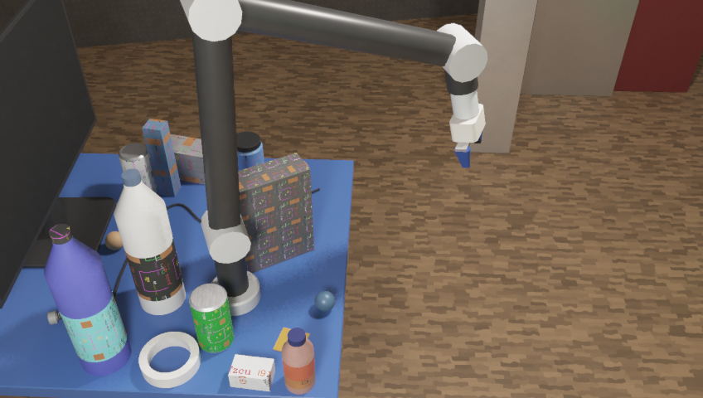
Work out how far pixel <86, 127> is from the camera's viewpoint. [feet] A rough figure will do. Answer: 5 ft.
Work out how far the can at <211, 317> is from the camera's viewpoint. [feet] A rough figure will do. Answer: 4 ft.
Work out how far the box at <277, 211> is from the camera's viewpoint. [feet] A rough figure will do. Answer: 4 ft.
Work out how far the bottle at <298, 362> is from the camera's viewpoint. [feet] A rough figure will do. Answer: 4 ft.
